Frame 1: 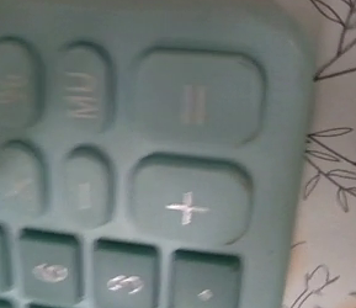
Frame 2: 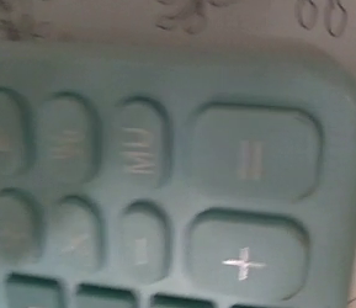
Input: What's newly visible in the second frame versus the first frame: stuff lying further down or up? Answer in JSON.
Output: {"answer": "up"}
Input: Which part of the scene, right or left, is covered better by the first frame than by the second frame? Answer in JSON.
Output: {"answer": "right"}
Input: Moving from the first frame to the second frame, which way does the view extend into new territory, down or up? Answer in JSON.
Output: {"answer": "up"}
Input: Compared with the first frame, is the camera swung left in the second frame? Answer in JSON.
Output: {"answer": "yes"}
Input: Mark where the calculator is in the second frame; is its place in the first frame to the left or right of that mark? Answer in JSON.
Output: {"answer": "left"}
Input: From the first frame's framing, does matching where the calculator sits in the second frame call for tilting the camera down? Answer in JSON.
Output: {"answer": "no"}
